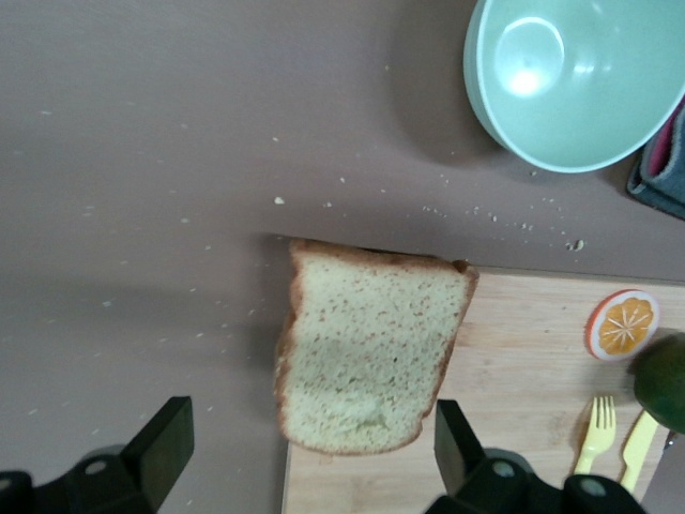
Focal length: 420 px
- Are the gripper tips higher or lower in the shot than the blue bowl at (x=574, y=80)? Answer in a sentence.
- The gripper tips are lower in the shot.
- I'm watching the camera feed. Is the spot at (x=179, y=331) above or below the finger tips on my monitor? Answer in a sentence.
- In the photo, the spot at (x=179, y=331) is above the finger tips.
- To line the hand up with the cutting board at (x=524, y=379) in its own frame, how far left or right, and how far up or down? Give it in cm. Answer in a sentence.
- The in-plane displacement from the gripper axis to the cutting board at (x=524, y=379) amounts to 14.6 cm right and 4.7 cm down.
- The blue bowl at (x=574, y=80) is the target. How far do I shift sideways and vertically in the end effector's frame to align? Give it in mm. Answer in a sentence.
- In gripper coordinates, pointing the fingers straight at the blue bowl at (x=574, y=80) calls for a shift of 146 mm right and 154 mm up.
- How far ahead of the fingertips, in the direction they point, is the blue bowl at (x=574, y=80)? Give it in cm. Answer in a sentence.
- The approach depth from the fingertips to the blue bowl at (x=574, y=80) is about 9.3 cm.
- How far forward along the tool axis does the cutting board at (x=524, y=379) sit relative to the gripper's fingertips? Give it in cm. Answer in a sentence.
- Projected onto the approach axis, the distance from the fingertips to the cutting board at (x=524, y=379) comes to 13.8 cm.
